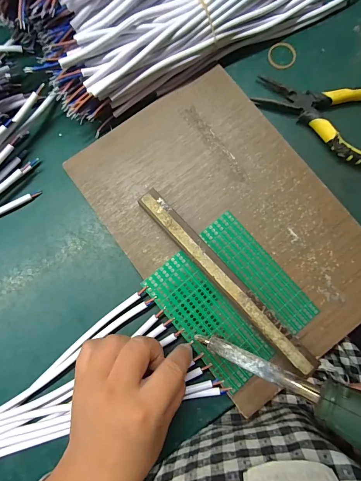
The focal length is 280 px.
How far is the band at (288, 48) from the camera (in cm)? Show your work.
Opposite edges: (267, 55), (296, 55)
Actual span ≈ 3.3 cm
Span in pixels = 296 - 267 = 29 px
Distance from the camera = focal length × actual span / span in pixels = 280 × 3.3 / 29 = 31.9 cm
